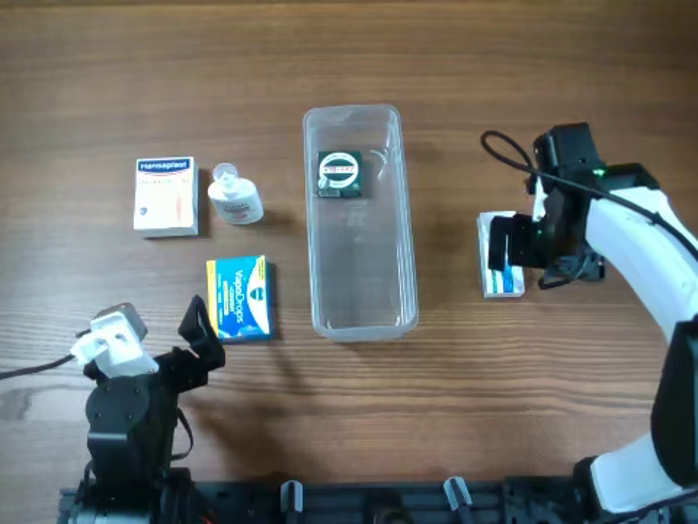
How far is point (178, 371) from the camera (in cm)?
71.5
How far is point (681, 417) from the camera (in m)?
0.460
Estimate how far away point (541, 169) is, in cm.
73.2
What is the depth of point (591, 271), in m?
0.789
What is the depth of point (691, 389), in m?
0.442
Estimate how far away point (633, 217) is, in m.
0.567
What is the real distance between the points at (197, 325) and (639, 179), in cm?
46.5
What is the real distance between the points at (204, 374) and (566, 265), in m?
0.438
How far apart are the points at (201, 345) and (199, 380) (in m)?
0.042
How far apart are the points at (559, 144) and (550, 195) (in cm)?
7.3
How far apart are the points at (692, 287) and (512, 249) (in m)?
0.313
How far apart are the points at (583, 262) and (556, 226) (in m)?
0.143
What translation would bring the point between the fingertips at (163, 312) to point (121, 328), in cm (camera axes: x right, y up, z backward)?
-4.7, -1.8, 1.0
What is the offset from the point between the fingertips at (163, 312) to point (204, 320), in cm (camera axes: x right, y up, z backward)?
5.4, -0.8, 2.4
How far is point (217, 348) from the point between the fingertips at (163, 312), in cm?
10.0
